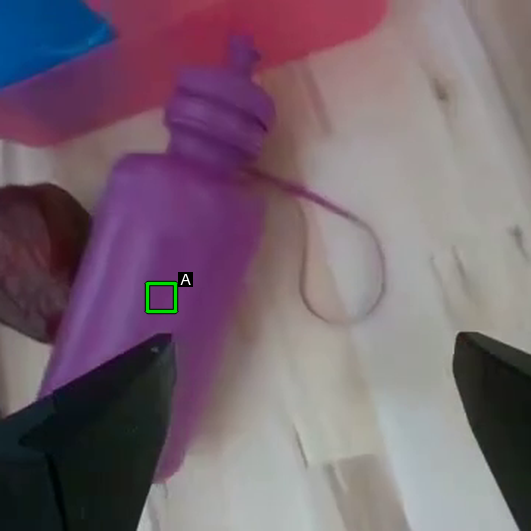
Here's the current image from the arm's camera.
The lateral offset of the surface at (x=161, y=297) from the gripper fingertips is 5.8 cm to the left.
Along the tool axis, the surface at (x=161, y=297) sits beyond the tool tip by 7.8 cm.
